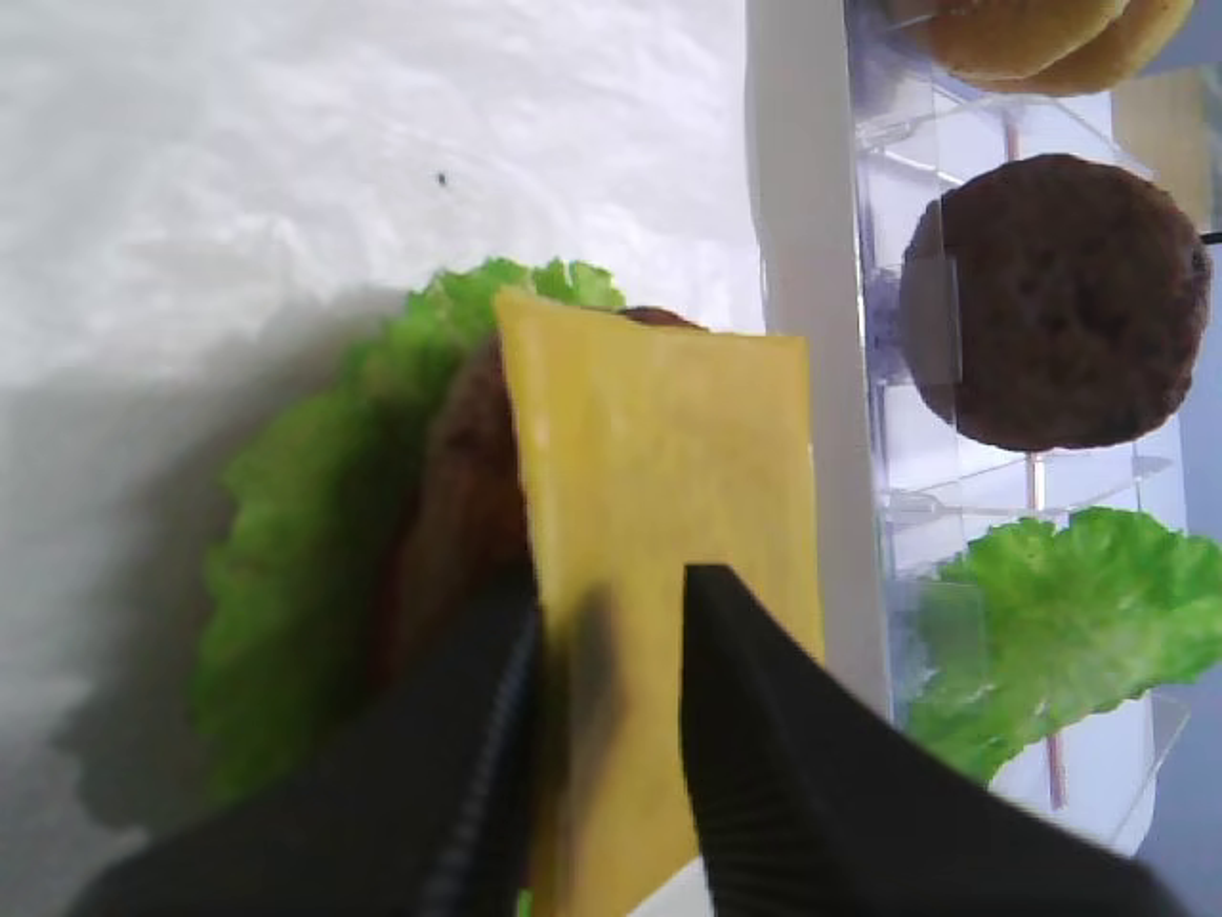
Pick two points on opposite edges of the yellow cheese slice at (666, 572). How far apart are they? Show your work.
Physical span ~ 7.8 cm
Endpoints: (651, 328), (684, 864)
Span in the image = sqrt((684 - 651)**2 + (864 - 328)**2) = 537 px
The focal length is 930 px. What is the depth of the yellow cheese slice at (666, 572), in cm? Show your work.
Depth = focal length * physical span / span in the image = 930 * 7.8 / 537 = 13.5 cm
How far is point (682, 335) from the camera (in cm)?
14.5
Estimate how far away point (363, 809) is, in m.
0.07
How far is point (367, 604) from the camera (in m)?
0.13
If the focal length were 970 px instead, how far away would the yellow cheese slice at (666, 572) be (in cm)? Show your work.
Depth = focal length * physical span / span in the image = 970 * 7.8 / 537 = 14.1 cm
